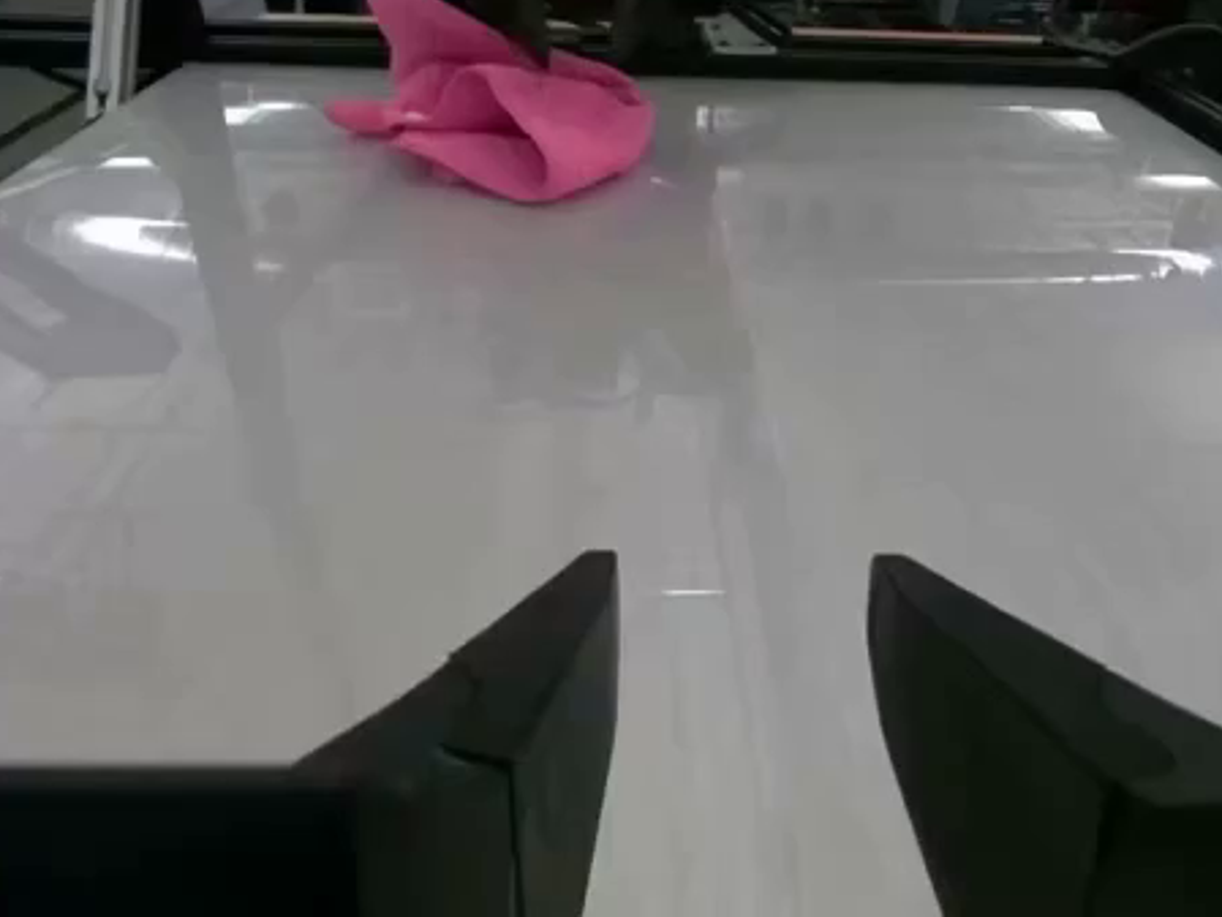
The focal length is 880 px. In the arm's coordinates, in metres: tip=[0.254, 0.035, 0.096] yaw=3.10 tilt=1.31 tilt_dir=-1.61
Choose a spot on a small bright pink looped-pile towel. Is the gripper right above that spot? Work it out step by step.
Small bright pink looped-pile towel: pixel (532, 129)
Spot straight below the gripper: below the image
Gap right in the image ≈ -0.085 m
Gap up in the image ≈ 0.382 m
Image right, in the arm's axes = (cos(yaw), sin(yaw)) = (cos(3.10), sin(3.10)) = (-0.999, 0.042)
Image up, in the arm's axes = (-sin(yaw), cos(yaw)) = (-0.042, -0.999)
Move = gap right · image right + gap up · image up = -0.085 · (-0.999, 0.042) + 0.382 · (-0.042, -0.999) = (0.069, -0.385) m
Goal = tip + move = (0.254, 0.035) + (0.069, -0.385) = (0.323, -0.350) m
Distance to move = √(0.069² + (-0.385)²) = 0.391 m
Lined up (within 0.02 m)? 0.391 ≥ 0.02, so no
